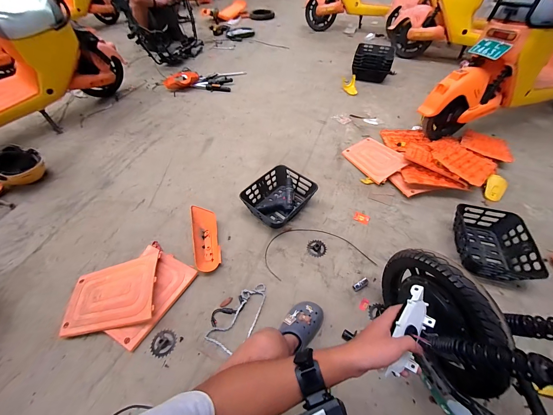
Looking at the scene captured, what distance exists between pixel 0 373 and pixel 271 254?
1005 millimetres

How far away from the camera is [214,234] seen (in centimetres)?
110.6

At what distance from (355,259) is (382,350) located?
0.722 metres

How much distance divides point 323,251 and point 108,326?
2.838 ft

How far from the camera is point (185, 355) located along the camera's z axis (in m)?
0.823

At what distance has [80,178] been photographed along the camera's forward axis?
1.374m

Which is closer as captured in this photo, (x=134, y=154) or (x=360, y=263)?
(x=360, y=263)

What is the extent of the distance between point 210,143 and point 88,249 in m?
0.895

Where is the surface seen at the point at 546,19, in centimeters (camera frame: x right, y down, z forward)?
(125.8, -87.4, 110.7)

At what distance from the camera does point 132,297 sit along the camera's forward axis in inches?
34.85

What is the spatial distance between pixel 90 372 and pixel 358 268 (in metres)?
1.036

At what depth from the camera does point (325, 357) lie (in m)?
0.358

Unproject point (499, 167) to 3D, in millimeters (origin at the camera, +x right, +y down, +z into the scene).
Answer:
(1396, -251, 1487)

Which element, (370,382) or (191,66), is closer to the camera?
(370,382)

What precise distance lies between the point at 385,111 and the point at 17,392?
2396mm

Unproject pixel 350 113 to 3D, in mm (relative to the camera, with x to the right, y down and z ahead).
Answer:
(564, -719, 1817)

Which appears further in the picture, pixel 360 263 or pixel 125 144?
pixel 125 144

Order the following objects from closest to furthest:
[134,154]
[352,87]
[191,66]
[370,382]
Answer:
[370,382] → [134,154] → [352,87] → [191,66]

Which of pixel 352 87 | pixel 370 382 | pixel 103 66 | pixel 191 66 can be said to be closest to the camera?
pixel 370 382

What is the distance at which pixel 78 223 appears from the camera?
114.9cm

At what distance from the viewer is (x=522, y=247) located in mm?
1014

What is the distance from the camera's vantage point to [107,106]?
73.91 inches

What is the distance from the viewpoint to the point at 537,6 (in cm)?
108.6
